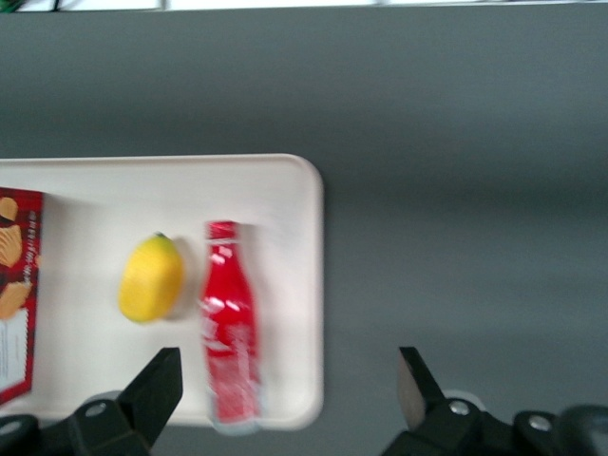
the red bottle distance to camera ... 0.332 m
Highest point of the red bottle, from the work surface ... 0.051 m
